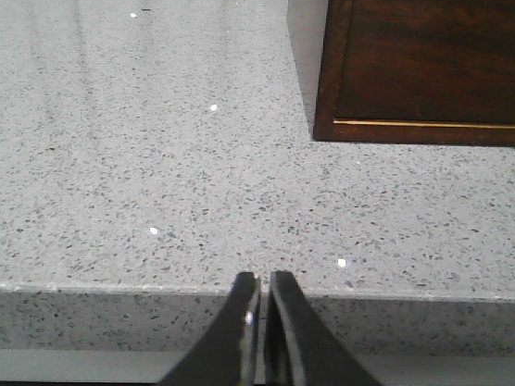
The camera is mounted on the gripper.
Q1. how far away is the spot at pixel (x=488, y=351) from the spot at pixel (x=321, y=315)
A. 4.2 cm B. 7.9 cm
A1. B. 7.9 cm

Q2. please estimate depth for the speckled grey countertop at (x=155, y=175)
A. 25.1 cm B. 15.1 cm
A2. A. 25.1 cm

Q3. Quick one: depth of the spot at pixel (x=170, y=232)?
A. 44.2 cm B. 21.5 cm
A3. B. 21.5 cm

Q4. Camera distance of the spot at pixel (x=470, y=360)?
A. 20.7 cm B. 13.7 cm C. 31.4 cm D. 9.0 cm
A4. A. 20.7 cm

Q5. depth check: the spot at pixel (x=74, y=254) vs the spot at pixel (x=482, y=209), which is farther
A. the spot at pixel (x=482, y=209) B. the spot at pixel (x=74, y=254)
A5. A. the spot at pixel (x=482, y=209)

Q6. what is distance of the spot at pixel (x=321, y=315) to the camera
A. 5.2 cm B. 8.0 cm C. 19.4 cm D. 12.5 cm
A6. C. 19.4 cm

